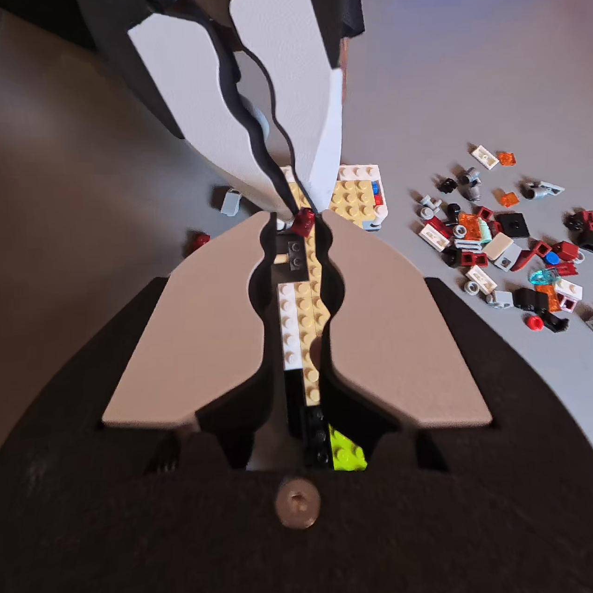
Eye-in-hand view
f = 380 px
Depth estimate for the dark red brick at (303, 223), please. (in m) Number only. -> 0.146
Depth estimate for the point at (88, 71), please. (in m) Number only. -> 0.220
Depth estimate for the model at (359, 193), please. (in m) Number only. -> 0.202
